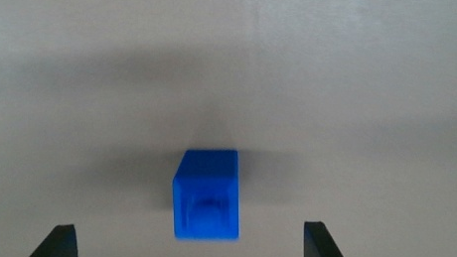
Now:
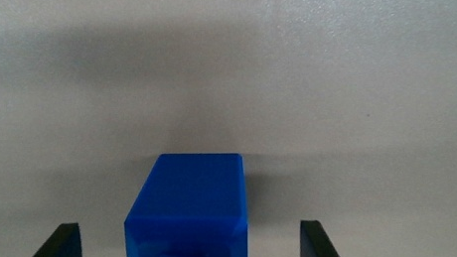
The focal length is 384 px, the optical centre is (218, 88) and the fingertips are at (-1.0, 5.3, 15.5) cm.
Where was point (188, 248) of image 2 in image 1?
[206, 197]
